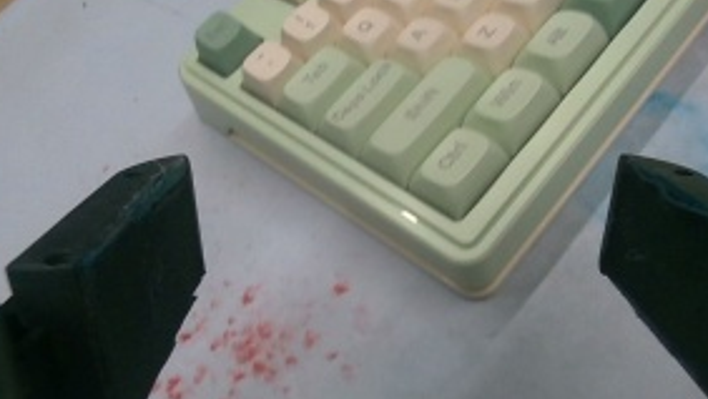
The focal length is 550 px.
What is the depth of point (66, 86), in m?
0.280
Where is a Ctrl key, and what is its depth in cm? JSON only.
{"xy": [458, 174], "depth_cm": 13.8}
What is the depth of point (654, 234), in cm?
8.9
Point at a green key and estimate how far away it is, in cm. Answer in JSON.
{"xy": [227, 41], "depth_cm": 18.6}
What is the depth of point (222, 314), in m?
0.176
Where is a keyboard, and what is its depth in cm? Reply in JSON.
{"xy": [430, 69], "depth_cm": 16.4}
